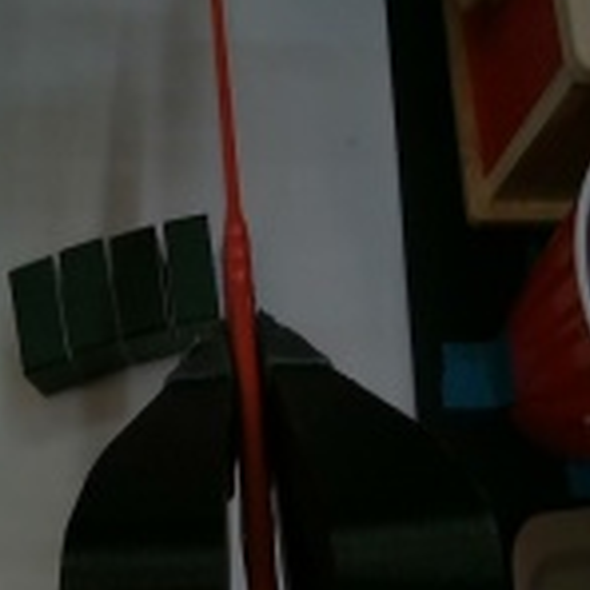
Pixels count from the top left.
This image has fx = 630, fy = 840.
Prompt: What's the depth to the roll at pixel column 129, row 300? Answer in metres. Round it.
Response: ~0.26 m.

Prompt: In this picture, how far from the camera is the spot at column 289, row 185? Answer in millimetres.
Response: ~334 mm.

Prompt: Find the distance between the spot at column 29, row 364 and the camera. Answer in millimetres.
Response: ~252 mm.

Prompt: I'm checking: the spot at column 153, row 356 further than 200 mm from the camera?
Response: Yes.

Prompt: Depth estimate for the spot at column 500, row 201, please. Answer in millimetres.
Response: ~319 mm.

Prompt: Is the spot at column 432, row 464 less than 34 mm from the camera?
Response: No.

